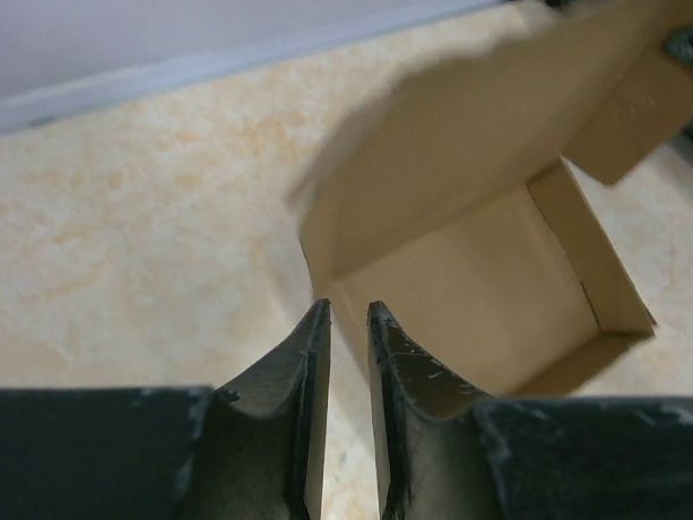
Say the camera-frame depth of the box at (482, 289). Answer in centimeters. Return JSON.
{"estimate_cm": 44.7}
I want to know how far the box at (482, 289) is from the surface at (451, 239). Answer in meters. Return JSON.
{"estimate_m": 0.060}
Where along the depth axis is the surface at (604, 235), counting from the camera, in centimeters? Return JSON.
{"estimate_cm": 41.8}
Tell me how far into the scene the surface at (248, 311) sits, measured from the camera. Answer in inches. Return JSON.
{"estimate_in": 16.9}
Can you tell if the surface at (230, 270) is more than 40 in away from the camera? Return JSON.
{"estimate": false}
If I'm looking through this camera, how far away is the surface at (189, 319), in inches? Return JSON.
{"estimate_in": 16.5}
